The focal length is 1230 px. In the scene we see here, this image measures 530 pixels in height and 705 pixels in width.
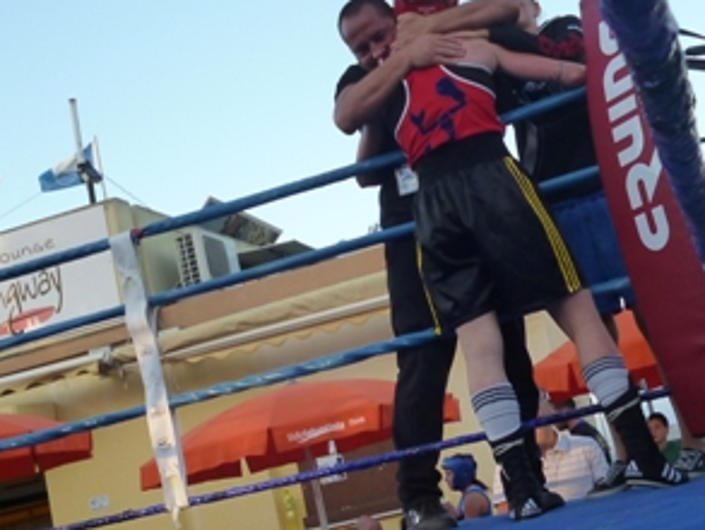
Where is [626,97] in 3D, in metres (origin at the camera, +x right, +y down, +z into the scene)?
(0.59, -0.36, 2.67)

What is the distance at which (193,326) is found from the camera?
42.6ft

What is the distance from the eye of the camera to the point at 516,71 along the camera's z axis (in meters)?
3.01

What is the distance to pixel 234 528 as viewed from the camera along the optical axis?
40.0ft

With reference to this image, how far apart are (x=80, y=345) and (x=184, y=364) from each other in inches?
48.8

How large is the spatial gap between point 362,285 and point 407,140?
939cm

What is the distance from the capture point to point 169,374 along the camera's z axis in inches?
510

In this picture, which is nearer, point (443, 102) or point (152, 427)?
point (443, 102)

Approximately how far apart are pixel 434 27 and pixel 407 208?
0.58 metres

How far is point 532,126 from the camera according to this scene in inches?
132

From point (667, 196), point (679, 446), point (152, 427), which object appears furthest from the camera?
point (679, 446)

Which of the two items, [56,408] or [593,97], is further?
[56,408]

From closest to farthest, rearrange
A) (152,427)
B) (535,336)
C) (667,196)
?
(667,196), (152,427), (535,336)

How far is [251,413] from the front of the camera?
25.8 ft

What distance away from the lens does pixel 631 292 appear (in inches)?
118

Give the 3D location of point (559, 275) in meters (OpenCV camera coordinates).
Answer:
(0.46, 0.02, 2.74)

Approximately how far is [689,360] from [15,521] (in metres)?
14.4

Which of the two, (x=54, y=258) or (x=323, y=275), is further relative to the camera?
(x=323, y=275)

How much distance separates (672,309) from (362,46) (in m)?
1.07

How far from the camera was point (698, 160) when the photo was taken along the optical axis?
237 cm

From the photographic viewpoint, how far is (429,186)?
2.81 meters

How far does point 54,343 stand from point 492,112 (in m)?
11.3

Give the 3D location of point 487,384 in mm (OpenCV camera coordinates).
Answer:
(304, 268, 2765)
